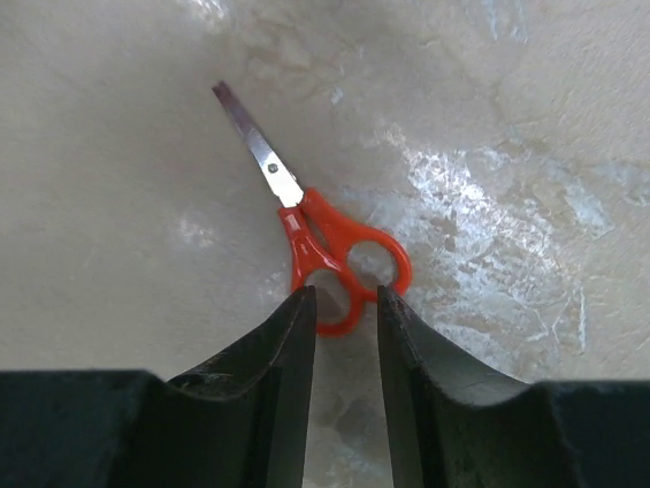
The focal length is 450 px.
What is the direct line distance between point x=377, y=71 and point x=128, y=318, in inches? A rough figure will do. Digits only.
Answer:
5
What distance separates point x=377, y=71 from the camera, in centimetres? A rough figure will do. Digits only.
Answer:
15
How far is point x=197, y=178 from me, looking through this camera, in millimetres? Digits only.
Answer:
155
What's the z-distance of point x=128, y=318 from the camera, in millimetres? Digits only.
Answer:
163
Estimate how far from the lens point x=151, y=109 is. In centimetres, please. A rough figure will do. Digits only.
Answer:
15
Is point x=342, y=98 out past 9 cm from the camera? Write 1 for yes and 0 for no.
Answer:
1
